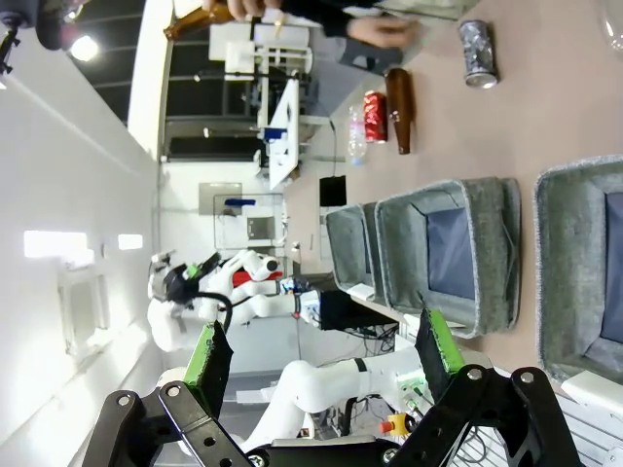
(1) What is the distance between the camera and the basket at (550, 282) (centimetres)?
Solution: 31.7 cm
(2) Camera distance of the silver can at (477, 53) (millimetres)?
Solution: 439 mm
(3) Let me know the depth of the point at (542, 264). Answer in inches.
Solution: 12.2 in
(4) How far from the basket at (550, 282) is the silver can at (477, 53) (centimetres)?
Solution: 34.6 cm
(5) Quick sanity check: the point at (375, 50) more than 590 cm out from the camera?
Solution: no
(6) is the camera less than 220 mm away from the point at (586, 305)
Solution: no
